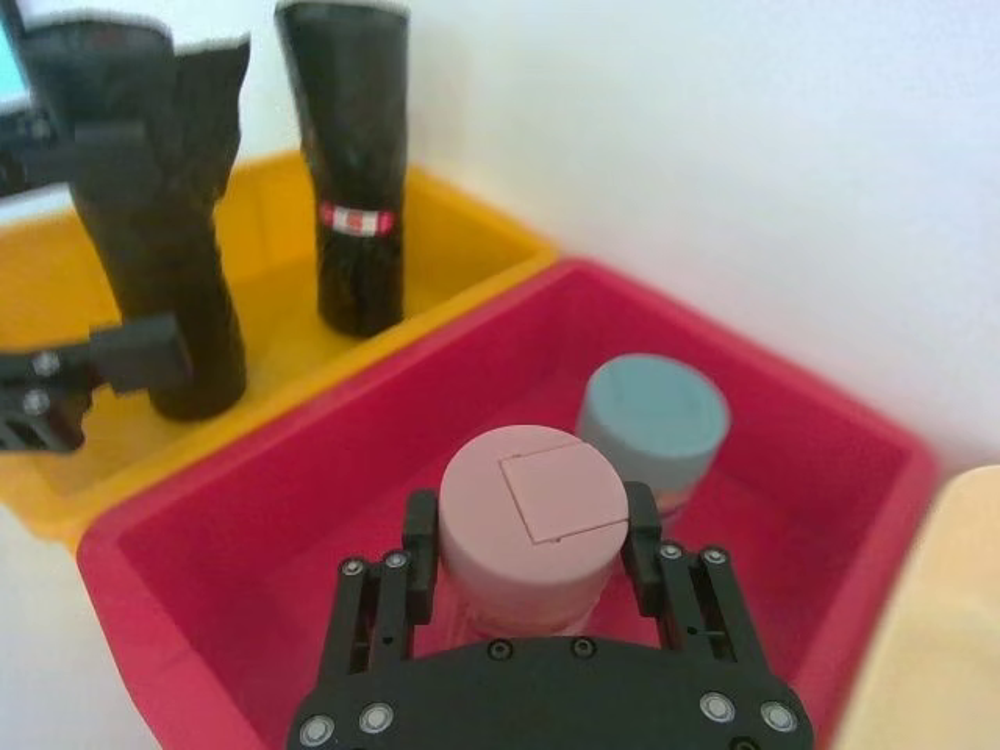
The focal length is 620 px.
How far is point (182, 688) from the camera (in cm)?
14.4
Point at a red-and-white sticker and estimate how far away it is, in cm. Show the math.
Location: (355, 222)
Edge pixels: (321, 217), (392, 226)
Size in the image = √((392 - 321)² + (226 - 217)²) = 72 px
True size ≈ 3.4 cm
Distance = focal length × true size / size in the image = 620 × 3.4 / 72 = 29.3 cm
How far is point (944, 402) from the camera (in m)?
0.241
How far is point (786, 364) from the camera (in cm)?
26.1
